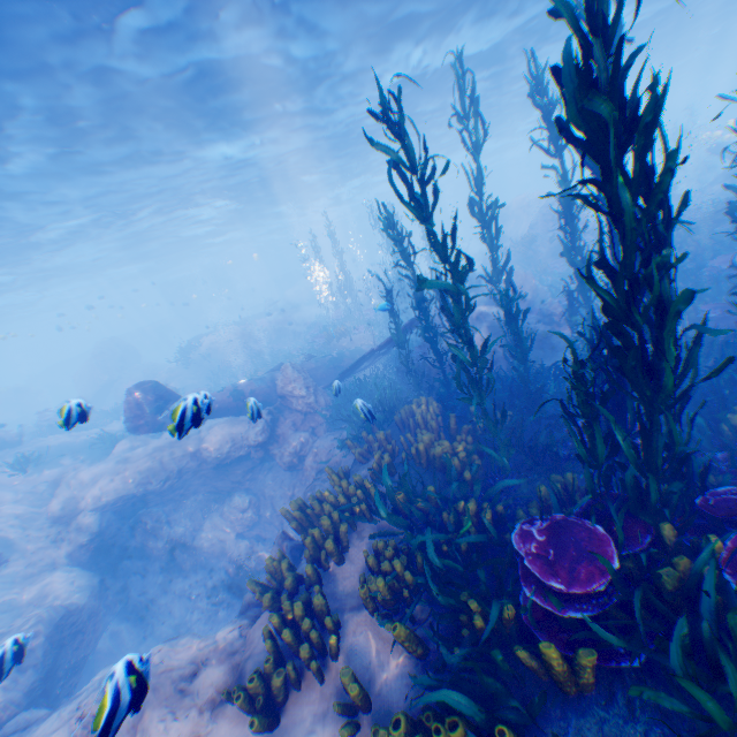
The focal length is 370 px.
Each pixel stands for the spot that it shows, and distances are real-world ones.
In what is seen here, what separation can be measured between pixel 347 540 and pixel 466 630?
277 centimetres

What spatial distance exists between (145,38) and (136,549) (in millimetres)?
17517

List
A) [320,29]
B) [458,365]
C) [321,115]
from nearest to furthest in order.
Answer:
[458,365]
[320,29]
[321,115]

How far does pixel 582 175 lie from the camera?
323 cm

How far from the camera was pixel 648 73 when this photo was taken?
37.3 metres

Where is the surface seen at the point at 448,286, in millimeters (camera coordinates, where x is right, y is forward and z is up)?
(1196, 5508, 1231)

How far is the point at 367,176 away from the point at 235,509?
36.6m

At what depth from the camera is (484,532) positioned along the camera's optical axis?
214 inches

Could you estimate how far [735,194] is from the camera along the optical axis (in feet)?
24.3

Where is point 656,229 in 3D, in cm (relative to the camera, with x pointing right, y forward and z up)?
(267, 341, 128)

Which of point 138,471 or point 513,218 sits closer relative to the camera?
point 138,471

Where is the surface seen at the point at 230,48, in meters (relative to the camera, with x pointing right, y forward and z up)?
(-4.59, 12.30, 10.66)

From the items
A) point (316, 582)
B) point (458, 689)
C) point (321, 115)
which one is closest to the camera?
point (458, 689)

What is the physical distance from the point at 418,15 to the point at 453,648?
19431mm

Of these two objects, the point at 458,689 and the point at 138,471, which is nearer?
the point at 458,689

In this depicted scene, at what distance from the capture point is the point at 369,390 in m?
13.7

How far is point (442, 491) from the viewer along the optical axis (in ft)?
21.6

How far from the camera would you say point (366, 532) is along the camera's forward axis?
5.84 metres

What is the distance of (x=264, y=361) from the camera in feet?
86.2

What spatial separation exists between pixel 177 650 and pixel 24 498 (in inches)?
535

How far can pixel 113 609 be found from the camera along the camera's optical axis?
12.8 m

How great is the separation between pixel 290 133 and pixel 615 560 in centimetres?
2397

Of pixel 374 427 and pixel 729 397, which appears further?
pixel 374 427
